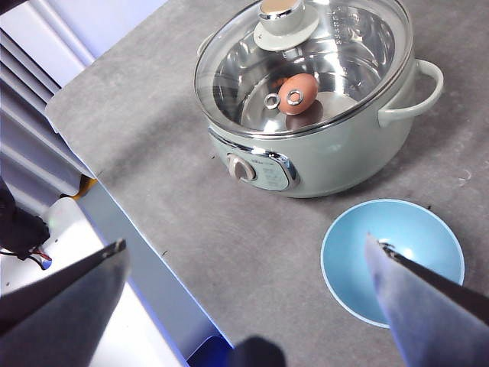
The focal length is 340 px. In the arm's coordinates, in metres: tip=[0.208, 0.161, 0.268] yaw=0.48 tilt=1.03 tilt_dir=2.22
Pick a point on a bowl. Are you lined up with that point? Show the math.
Bowl: pixel (422, 237)
Where the gripper would land if lowered vertically: (321, 363)
Error right in the image ≈ 0.113 m
Error up in the image ≈ 0.099 m
Image right, in the arm's axes = (cos(yaw), sin(yaw)) = (cos(0.48), sin(0.48)) = (0.887, 0.462)
Image up, in the arm's axes = (-sin(yaw), cos(yaw)) = (-0.462, 0.887)
Move = error right × image right + error up × image up = 0.113 × (0.887, 0.462) + 0.099 × (-0.462, 0.887) = (0.054, 0.140) m
Target = tip + move = (0.208, 0.161) + (0.054, 0.140) = (0.262, 0.301) m
Length of the move = √(0.054² + 0.140²) = 0.150 m
Lined up (within 0.02 m)? 0.150 ≥ 0.02, so no
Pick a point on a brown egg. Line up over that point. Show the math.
Brown egg: pixel (302, 83)
Where the gripper would land if lowered vertically: (321, 363)
Error right in the image ≈ 0.023 m (as if seen from straight overhead; perspective puts the point's pixel left of the landing spot)
Error up in the image ≈ 0.283 m
Image right, in the arm's axes = (cos(yaw), sin(yaw)) = (cos(0.48), sin(0.48)) = (0.887, 0.462)
Image up, in the arm's axes = (-sin(yaw), cos(yaw)) = (-0.462, 0.887)
Move = error right × image right + error up × image up = 0.023 × (0.887, 0.462) + 0.283 × (-0.462, 0.887) = (-0.110, 0.262) m
Target = tip + move = (0.208, 0.161) + (-0.110, 0.262) = (0.098, 0.423) m
Length of the move = √((-0.110)² + 0.262²) = 0.284 m
Lined up before the move (within 0.02 m)? 0.284 ≥ 0.02, so no
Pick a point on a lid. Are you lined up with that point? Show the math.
Lid: pixel (355, 53)
Where the gripper would land if lowered vertically: (321, 363)
Error right in the image ≈ 0.091 m
Error up in the image ≈ 0.322 m
Image right, in the arm's axes = (cos(yaw), sin(yaw)) = (cos(0.48), sin(0.48)) = (0.887, 0.462)
Image up, in the arm's axes = (-sin(yaw), cos(yaw)) = (-0.462, 0.887)
Move = error right × image right + error up × image up = 0.091 × (0.887, 0.462) + 0.322 × (-0.462, 0.887) = (-0.068, 0.328) m
Target = tip + move = (0.208, 0.161) + (-0.068, 0.328) = (0.140, 0.489) m
Length of the move = √((-0.068)² + 0.328²) = 0.335 m
Lined up (within 0.02 m)? 0.335 ≥ 0.02, so no
